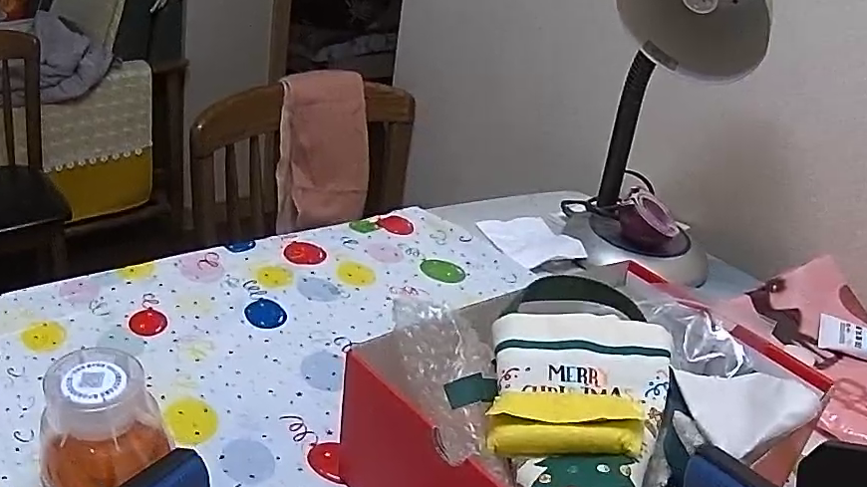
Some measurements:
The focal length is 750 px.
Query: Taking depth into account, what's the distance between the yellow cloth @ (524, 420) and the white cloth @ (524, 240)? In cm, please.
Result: 44.8
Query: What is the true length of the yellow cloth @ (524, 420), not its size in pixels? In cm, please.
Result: 8.5
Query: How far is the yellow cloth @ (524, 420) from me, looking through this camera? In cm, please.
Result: 40.3
